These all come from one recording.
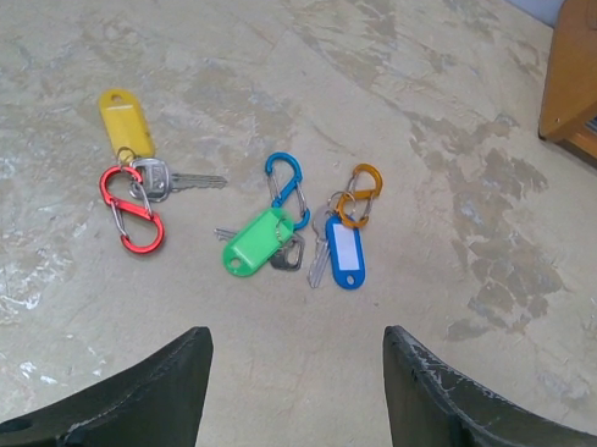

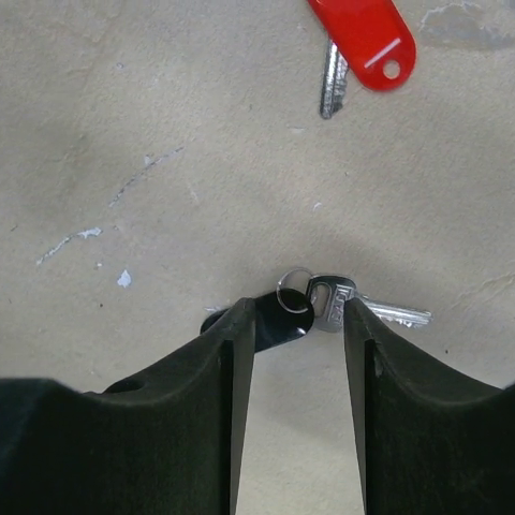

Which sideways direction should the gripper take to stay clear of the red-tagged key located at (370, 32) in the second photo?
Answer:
left
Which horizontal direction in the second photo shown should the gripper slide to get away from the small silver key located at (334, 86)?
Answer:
left
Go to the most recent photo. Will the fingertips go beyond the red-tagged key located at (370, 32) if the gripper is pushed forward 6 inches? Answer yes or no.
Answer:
yes
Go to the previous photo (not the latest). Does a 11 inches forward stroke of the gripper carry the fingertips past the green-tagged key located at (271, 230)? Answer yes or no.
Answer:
yes
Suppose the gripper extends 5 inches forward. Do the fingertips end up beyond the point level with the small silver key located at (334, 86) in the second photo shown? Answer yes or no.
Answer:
yes
